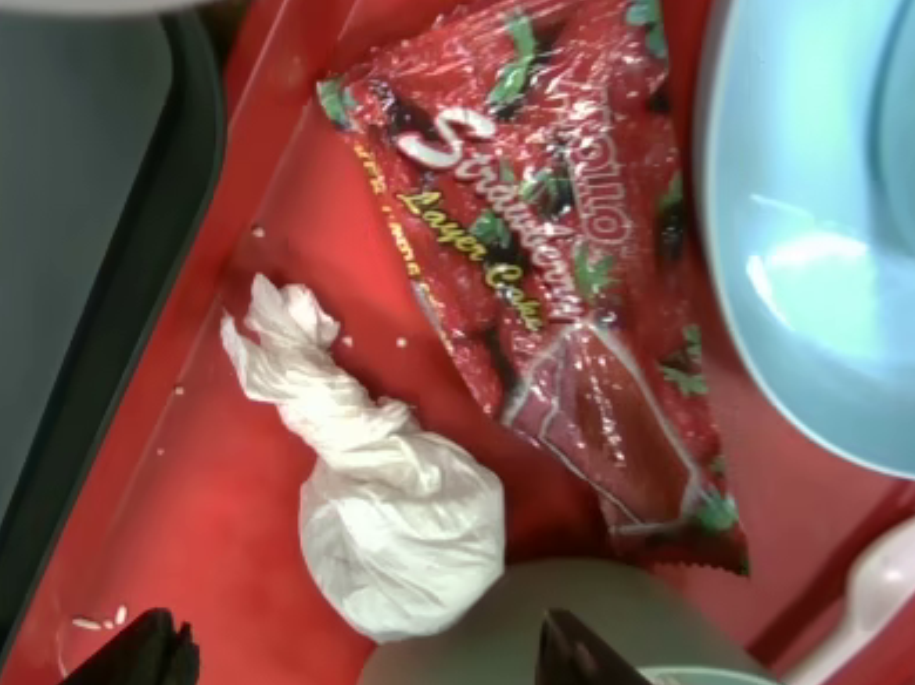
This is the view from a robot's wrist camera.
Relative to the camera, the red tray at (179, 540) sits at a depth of 6.9in.
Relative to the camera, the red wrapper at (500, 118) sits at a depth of 5.1in.
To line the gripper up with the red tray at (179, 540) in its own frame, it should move 1.7in to the left and 1.5in down.
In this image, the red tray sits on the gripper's left.
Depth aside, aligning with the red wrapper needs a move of 0.9in to the right and 2.2in up.
